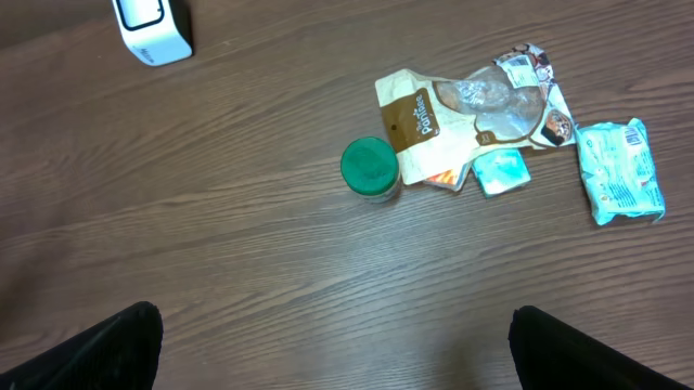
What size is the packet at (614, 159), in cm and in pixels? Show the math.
True span ≈ 11.4 cm
Edge pixels: (606, 123), (629, 217)
Apparent span = √((629 − 606)² + (217 − 123)²) = 97 px
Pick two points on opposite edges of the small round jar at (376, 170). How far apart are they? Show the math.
True span ≈ 6.6 cm
Edge pixels: (341, 170), (399, 170)
Apparent span = 399 − 341 = 58 px
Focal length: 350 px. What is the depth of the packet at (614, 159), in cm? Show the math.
Depth = focal length × true span / apparent span = 350 × 11.4 / 97 = 41.1 cm
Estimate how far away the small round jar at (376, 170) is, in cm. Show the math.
Depth = focal length × true span / apparent span = 350 × 6.6 / 58 = 39.8 cm
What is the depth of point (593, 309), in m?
0.400
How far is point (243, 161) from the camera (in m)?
0.525
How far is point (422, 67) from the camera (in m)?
0.494
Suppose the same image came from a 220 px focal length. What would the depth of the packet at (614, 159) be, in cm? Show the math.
Depth = focal length × true span / apparent span = 220 × 11.4 / 97 = 25.9 cm
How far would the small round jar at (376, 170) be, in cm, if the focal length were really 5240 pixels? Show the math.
Depth = focal length × true span / apparent span = 5240 × 6.6 / 58 = 596.3 cm
